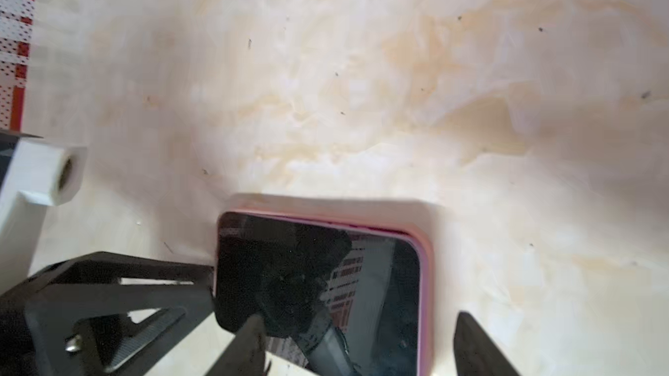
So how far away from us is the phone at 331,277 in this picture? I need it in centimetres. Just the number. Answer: 17.8
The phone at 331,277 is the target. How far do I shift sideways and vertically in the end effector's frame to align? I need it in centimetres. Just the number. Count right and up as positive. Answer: -1.1, -5.1
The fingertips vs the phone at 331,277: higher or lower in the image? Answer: lower
